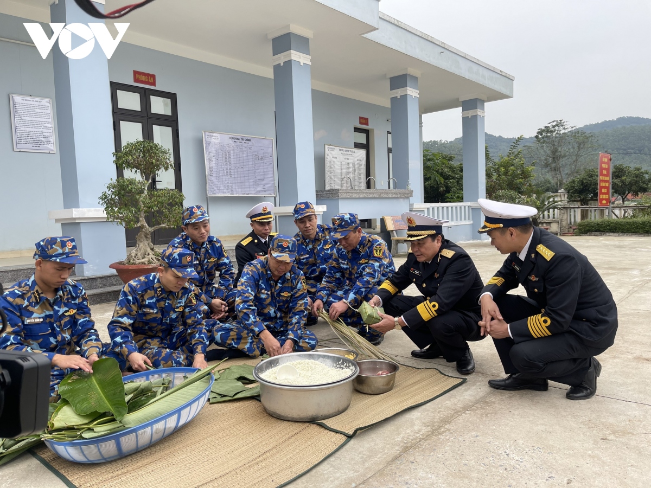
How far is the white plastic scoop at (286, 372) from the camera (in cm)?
245.3
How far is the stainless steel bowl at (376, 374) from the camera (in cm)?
272.3
